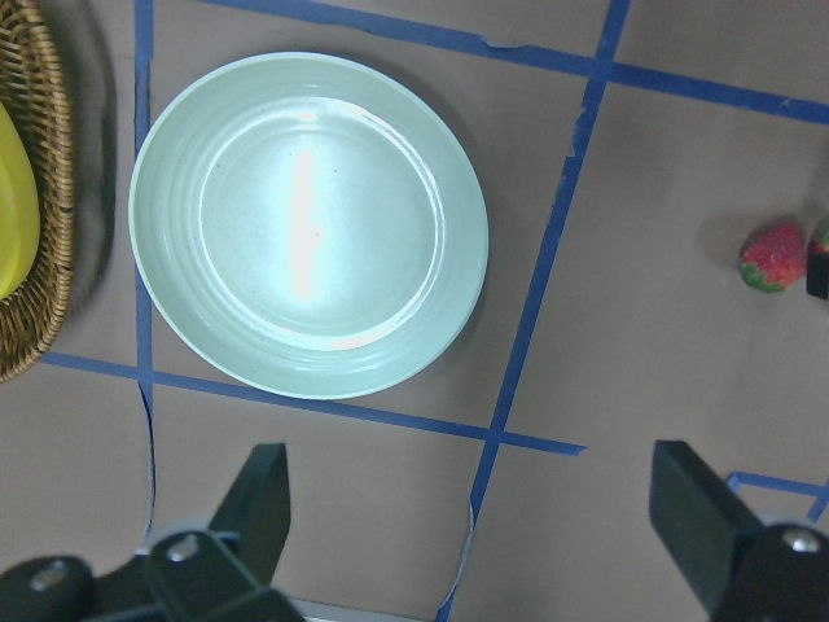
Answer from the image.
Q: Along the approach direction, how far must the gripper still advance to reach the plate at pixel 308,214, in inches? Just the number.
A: 8
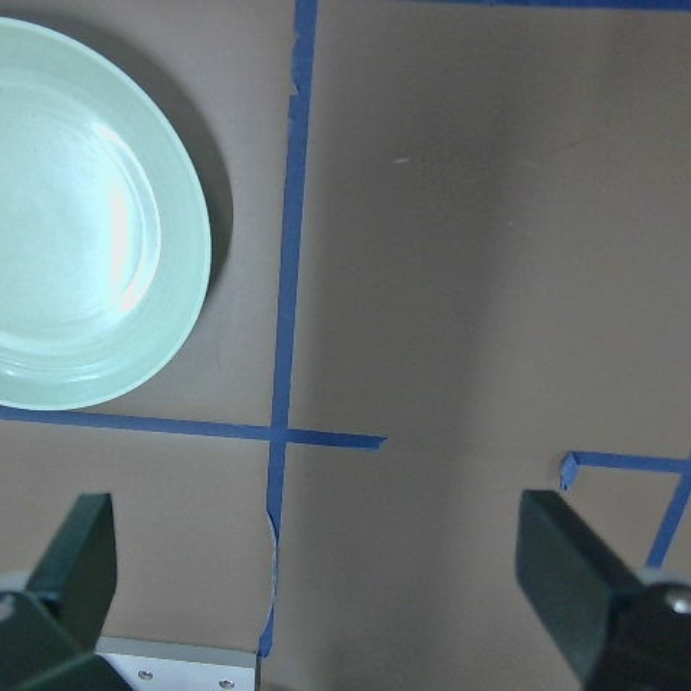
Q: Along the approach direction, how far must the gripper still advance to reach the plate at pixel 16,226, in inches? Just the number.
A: 8
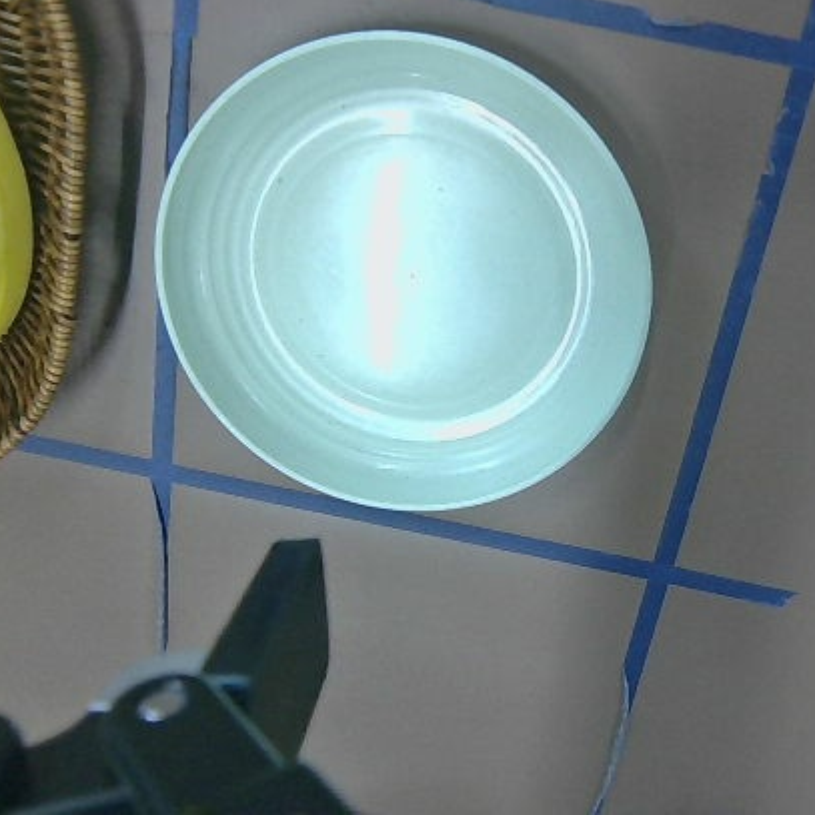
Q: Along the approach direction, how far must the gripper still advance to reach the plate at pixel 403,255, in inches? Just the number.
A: 9
